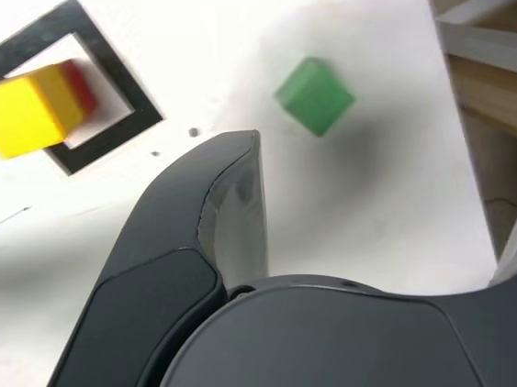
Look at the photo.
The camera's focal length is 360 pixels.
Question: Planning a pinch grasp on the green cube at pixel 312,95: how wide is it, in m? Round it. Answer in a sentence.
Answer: A grasp on the green cube at pixel 312,95 requires a jaw opening of about 0.05m.

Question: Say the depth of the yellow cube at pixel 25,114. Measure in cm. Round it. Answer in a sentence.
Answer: The yellow cube at pixel 25,114 appears at a camera distance of 20cm.

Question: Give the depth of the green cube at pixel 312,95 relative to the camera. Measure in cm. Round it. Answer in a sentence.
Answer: The green cube at pixel 312,95 appears at a camera distance of 26cm.

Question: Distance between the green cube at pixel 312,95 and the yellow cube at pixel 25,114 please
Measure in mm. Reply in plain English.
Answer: Straight-line distance, the green cube at pixel 312,95 to the yellow cube at pixel 25,114: 182mm.

